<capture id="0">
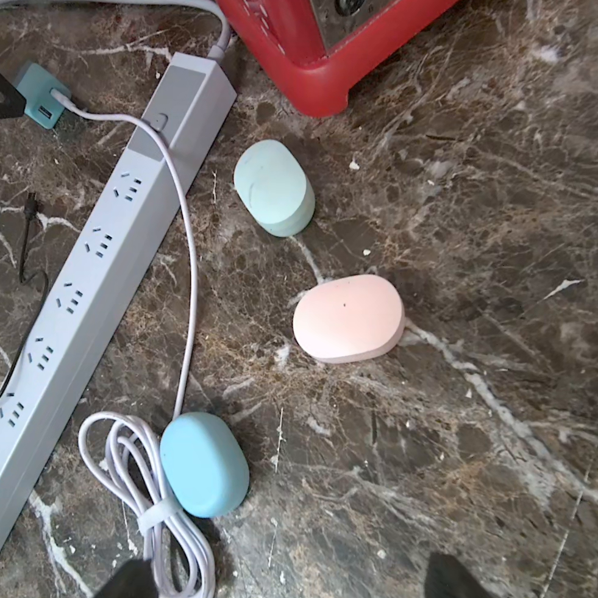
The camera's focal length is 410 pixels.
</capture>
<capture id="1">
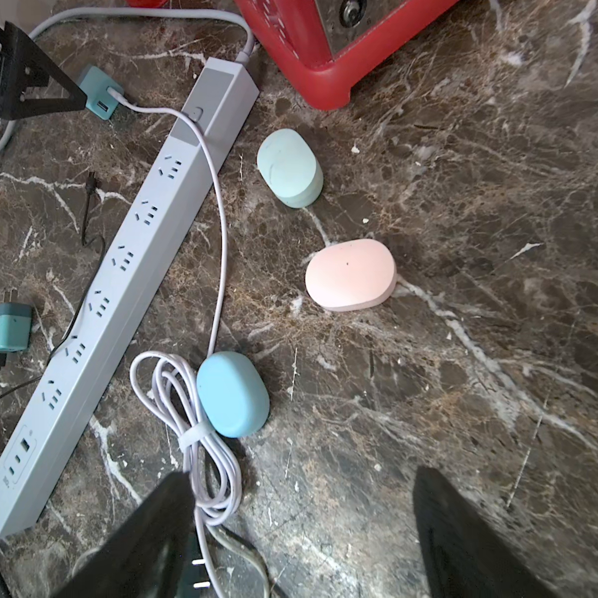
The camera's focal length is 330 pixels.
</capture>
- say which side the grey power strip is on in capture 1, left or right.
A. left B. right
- A.
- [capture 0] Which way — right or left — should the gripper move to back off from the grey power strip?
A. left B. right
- B.
